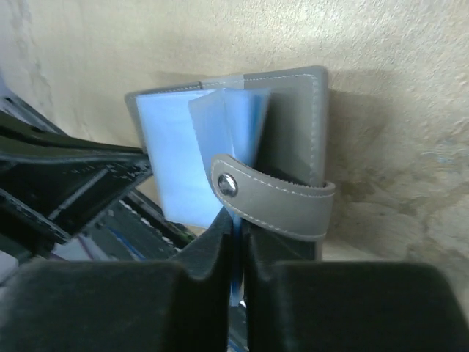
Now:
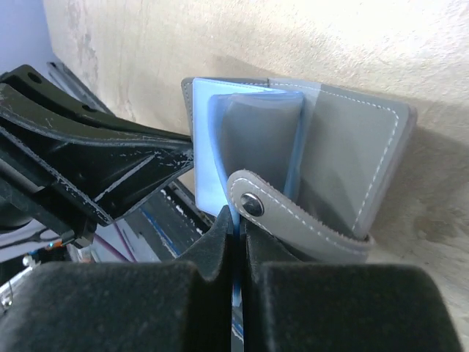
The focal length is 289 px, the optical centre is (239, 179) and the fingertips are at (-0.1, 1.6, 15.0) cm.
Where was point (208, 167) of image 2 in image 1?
[166, 173]
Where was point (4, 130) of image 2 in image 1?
out of view
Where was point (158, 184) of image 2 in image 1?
[115, 196]
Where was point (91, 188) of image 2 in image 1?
[45, 206]
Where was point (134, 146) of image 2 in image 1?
[85, 161]
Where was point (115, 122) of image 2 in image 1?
[65, 140]
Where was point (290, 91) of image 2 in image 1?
[219, 88]
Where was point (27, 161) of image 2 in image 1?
out of view
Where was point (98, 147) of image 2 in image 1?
[47, 164]
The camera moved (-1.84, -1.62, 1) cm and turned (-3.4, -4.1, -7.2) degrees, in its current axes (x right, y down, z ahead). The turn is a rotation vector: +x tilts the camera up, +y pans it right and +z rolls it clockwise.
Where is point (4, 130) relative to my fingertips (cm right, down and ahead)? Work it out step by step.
In image 1: out of view, so can't triangulate
Depth ≈ 14.3 cm
Right of the camera ≈ -11.8 cm
Down from the camera ≈ -2.5 cm
Offset = (right, down, depth) − fingertips = (-11.8, -2.5, 14.3) − (-0.1, 1.6, 15.0) = (-11.7, -4.1, -0.7) cm
Between the fingers? no
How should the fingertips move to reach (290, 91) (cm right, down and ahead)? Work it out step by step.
In image 1: (219, 88)
Lens distortion: small
Corrected for the turn = (219, 88) rotated by (3.4, 4.1, 7.2) degrees = (252, 68)
Parallax in x = 252 − 290 = -38 px
Pixels from centre = 252 − 239 = 13 px
Depth = (focal length × move right − pixels from centre × move ahead) ÷ parallax = (289 × (-1.84) − 13 × 1) ÷ (-38) = (-531.76 − 13) ÷ (-38) = -544.76 ÷ (-38) = 14.3 cm
Right of the camera = (x − centre x) × depth ÷ focal length = (290 − 239) × 14.3 ÷ 289 = 2.5 cm
Down from the camera = (y − centre y) × depth ÷ focal length = (91 − 179) × 14.3 ÷ 289 = -4.4 cm
Offset = (right, down, depth) − fingertips = (2.5, -4.4, 14.3) − (-0.1, 1.6, 15.0) = (2.6, -6.0, -0.7) cm
Between the fingers? no
